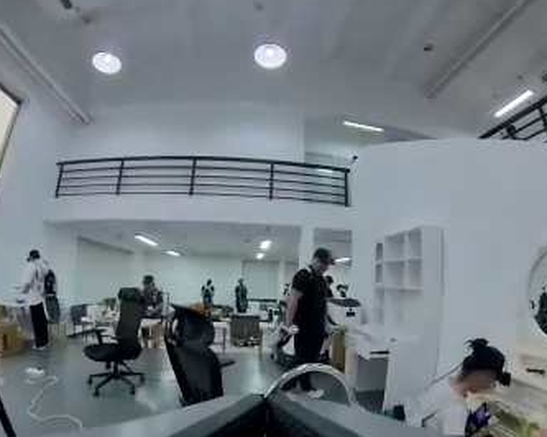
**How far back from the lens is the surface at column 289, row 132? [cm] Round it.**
519 cm or so.

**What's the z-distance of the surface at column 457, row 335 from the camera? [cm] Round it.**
I'd estimate 179 cm.

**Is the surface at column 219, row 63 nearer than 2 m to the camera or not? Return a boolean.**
False

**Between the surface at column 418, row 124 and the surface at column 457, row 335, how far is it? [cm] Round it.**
518 cm

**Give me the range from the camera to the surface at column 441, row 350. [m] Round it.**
It's about 1.93 m away.

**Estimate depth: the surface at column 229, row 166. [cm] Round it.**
Looks like 479 cm.

